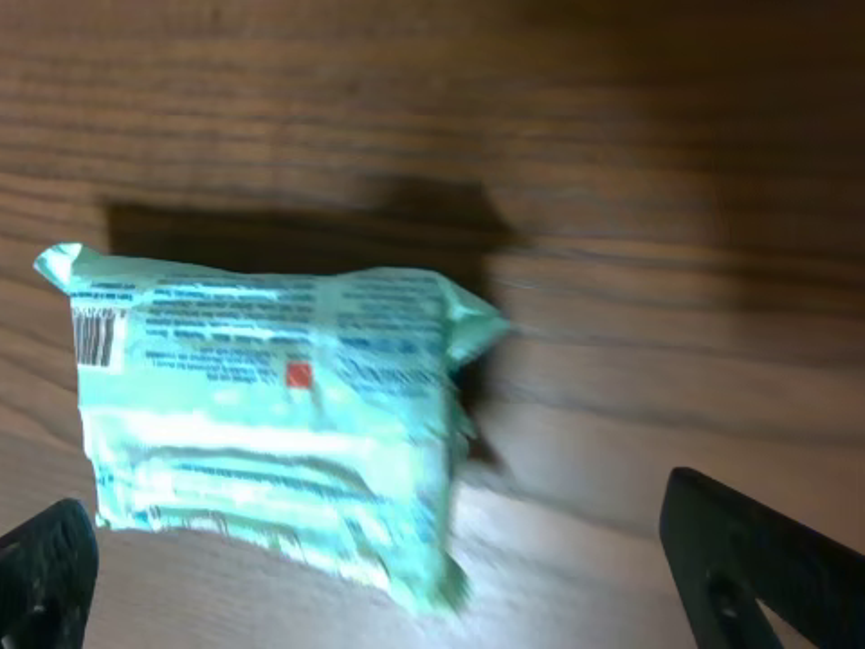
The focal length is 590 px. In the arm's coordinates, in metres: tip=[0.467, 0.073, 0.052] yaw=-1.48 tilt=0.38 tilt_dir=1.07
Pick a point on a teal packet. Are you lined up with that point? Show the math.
Teal packet: pixel (276, 422)
Where the gripper would land: (399, 470)
Gap right in the picture ≈ -0.028 m
Gap up in the picture ≈ 0.007 m
Picture right, in the arm's axes = (cos(yaw), sin(yaw)) = (cos(-1.48), sin(-1.48)) = (0.091, -0.996)
Picture up, in the arm's axes = (-sin(yaw), cos(yaw)) = (0.996, 0.091)
Move = gap right × picture right + gap up × picture up = -0.028 × (0.091, -0.996) + 0.007 × (0.996, 0.091) = (0.004, 0.029) m
Goal = tip + move = (0.467, 0.073) + (0.004, 0.029) = (0.471, 0.102) m
Distance to move = √(0.004² + 0.029²) = 0.029 m
Lined up (within 0.02 m)? 0.029 ≥ 0.02, so no
